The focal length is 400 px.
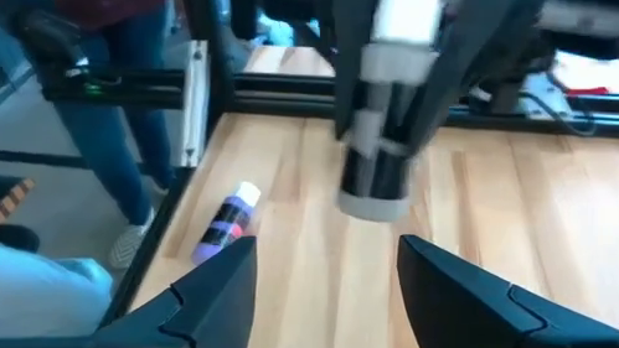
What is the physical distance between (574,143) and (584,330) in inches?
20.64

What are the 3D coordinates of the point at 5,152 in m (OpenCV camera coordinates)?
(-1.340, -0.093, 1.737)

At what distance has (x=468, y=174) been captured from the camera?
46.8cm

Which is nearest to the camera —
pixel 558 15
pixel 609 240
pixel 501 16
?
pixel 501 16

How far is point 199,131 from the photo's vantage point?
49.6 cm

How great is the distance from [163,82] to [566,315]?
61.3 centimetres

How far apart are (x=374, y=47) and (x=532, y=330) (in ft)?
0.425

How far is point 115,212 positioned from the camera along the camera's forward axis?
147.6 centimetres

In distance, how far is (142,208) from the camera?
4.630 ft

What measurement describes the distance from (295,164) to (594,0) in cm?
34.5

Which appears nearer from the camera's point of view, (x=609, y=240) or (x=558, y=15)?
(x=558, y=15)

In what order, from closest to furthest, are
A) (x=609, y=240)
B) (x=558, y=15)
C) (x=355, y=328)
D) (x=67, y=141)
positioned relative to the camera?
(x=558, y=15)
(x=355, y=328)
(x=609, y=240)
(x=67, y=141)

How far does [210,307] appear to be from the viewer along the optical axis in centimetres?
6.5

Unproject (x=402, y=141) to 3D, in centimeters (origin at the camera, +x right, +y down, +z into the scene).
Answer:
(3.7, -1.3, 16.6)

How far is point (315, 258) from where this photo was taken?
392 mm

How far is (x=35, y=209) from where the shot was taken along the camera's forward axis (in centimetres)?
149.9

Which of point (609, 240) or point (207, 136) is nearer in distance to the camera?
point (609, 240)

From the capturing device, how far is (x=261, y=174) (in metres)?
0.477

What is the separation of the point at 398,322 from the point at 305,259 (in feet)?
0.339

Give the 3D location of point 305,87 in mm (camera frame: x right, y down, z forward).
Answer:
(-6, -121, 573)

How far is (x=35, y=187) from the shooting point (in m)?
1.581

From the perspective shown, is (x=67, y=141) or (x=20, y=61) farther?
(x=20, y=61)

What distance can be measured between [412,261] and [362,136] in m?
0.080
